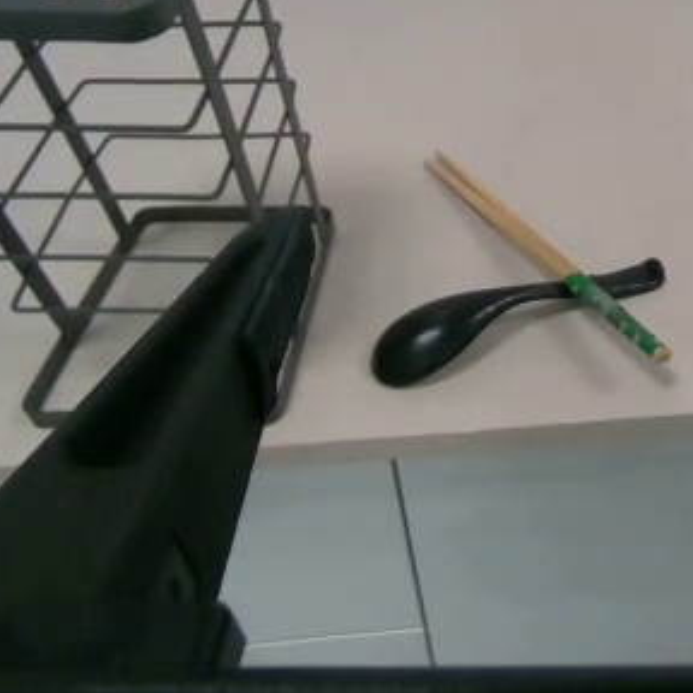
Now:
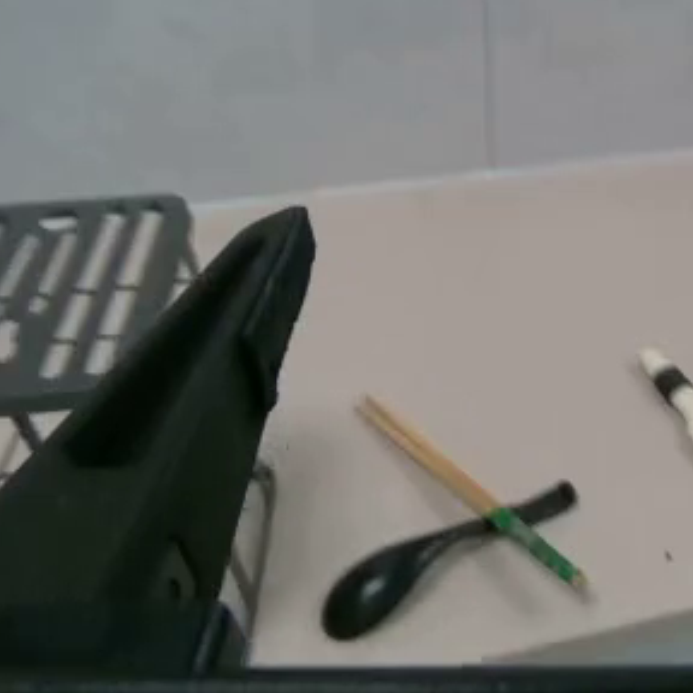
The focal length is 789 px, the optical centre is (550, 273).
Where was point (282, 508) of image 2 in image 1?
[338, 254]
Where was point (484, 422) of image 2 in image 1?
[567, 192]
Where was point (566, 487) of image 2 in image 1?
[655, 265]
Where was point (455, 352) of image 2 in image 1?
[541, 121]
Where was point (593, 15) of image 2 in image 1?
out of view
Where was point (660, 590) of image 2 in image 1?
out of view
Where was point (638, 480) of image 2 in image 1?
out of view
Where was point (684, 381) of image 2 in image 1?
out of view
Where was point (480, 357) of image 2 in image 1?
[567, 129]
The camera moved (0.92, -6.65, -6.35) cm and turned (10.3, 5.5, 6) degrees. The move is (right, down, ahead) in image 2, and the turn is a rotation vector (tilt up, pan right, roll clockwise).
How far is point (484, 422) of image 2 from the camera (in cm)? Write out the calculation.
Same point in image 1: (567, 192)
Lens distortion: small
With the camera's turn undone = (567, 192) rotated by (-10.3, -5.5, -6) degrees = (490, 337)
Shift in y = 337 - 422 = -85 px
Pixels from centre = 337 - 273 = 64 px
Depth = (focal length * move down - pixels from centre * move ahead) / shift = (789 * (-6.65) - 64 * (-6.35)) / (-85) = (-5246.85 - (-406.4)) / (-85) = -4840.45 / (-85) = 56.9 cm
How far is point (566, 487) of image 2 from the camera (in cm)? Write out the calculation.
Same point in image 1: (655, 265)
Lens distortion: small
With the camera's turn undone = (655, 265) rotated by (-10.3, -5.5, -6) degrees = (586, 400)
Shift in y = 400 - 487 = -87 px
Pixels from centre = 400 - 273 = 127 px
Depth = (focal length * move down - pixels from centre * move ahead) / shift = (789 * (-6.65) - 127 * (-6.35)) / (-87) = (-5246.85 - (-806.45)) / (-87) = -4440.4 / (-87) = 51.0 cm
